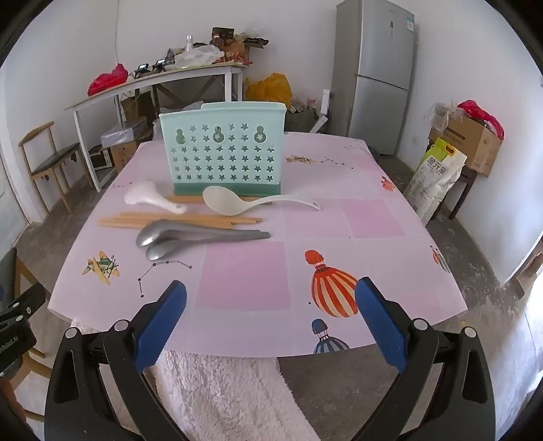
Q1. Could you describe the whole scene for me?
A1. A table with a pink and white patterned covering stands in a room with white walls and a grey floor, and a pale green basket-like container and several white and grey spoon-like utensils rest on it. Behind it are a cluttered white table, a tall grey cabinet and some cardboard boxes. Dark gripper fingers with blue pads reach in from the bottom.

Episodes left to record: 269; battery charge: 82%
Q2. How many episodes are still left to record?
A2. 269 episodes

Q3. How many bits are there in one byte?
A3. Eight bits

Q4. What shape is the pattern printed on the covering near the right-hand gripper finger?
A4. A hot-air balloon

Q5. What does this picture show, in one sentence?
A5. It shows a robot gripper facing a pink and white covered table that holds spoon-like utensils and a pale green container.

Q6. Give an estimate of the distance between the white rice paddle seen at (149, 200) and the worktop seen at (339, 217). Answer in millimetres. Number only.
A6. 309

